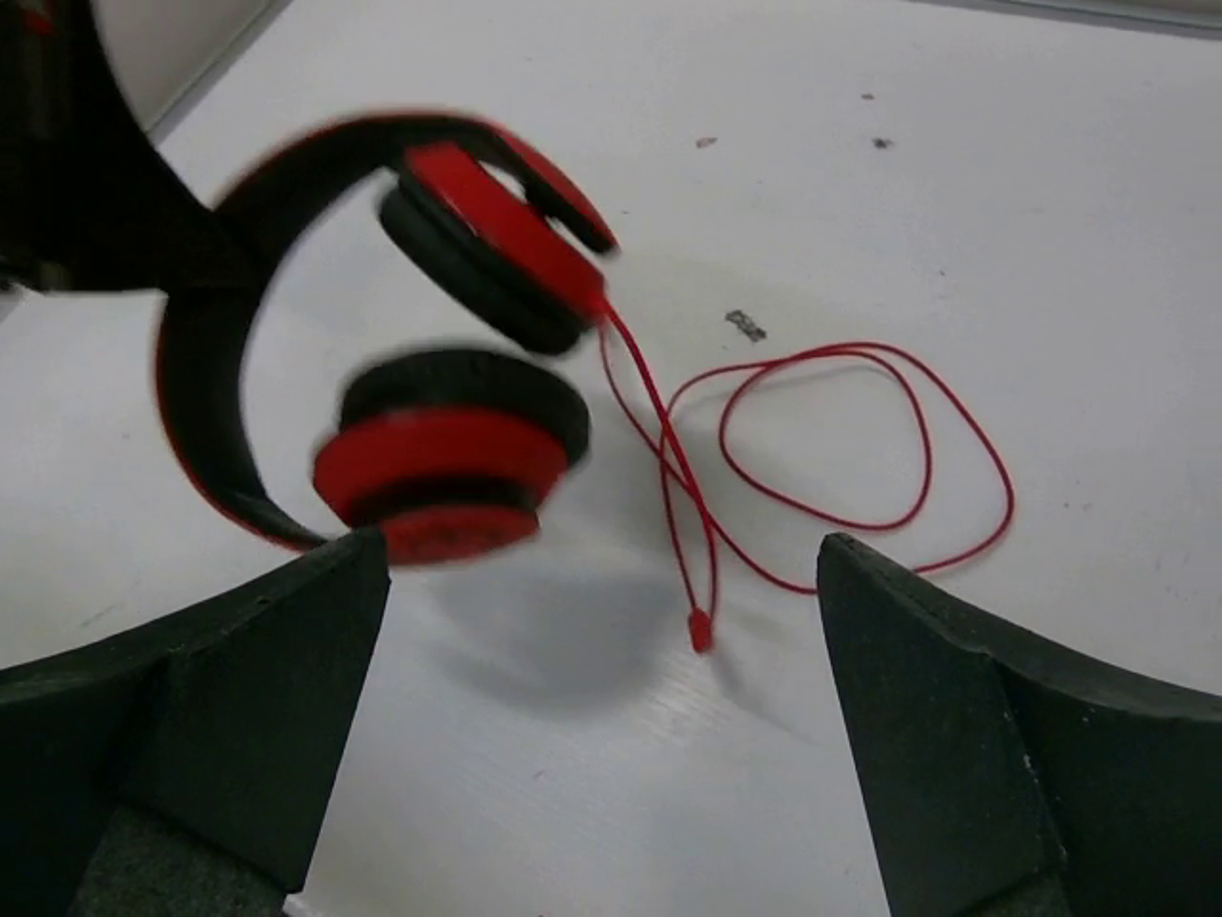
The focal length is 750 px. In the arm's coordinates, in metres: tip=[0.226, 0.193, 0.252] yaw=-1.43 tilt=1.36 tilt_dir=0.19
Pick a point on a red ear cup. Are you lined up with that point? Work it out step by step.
Red ear cup: at (451, 447)
Going straight down, the gripper lands at: (720, 721)
Gap right in the image: about -0.061 m
Gap up in the image: about 0.055 m
Image right, in the arm's axes = (cos(yaw), sin(yaw)) = (cos(-1.43), sin(-1.43)) = (0.140, -0.990)
Image up, in the arm's axes = (-sin(yaw), cos(yaw)) = (0.990, 0.140)
Move = gap right * image right + gap up * image up = -0.061 * (0.140, -0.990) + 0.055 * (0.990, 0.140) = (0.046, 0.068) m
New position = tip + move = (0.226, 0.193) + (0.046, 0.068) = (0.272, 0.261) m
Distance to move = sqrt(0.046^2 + 0.068^2) = 0.082 m
Lined up (within 0.02 m)? 0.082 >= 0.02, so no
